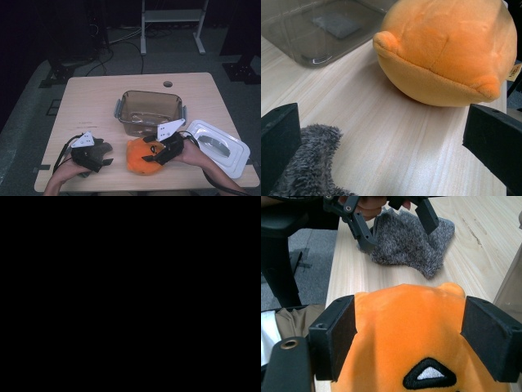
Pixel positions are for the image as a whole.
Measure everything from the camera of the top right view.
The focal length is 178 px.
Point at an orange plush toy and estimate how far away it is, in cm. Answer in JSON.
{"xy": [445, 49], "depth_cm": 13.2}
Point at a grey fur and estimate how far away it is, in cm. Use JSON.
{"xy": [312, 162], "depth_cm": 10.4}
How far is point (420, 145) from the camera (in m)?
0.17
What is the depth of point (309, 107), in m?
0.18
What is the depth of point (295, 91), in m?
0.19
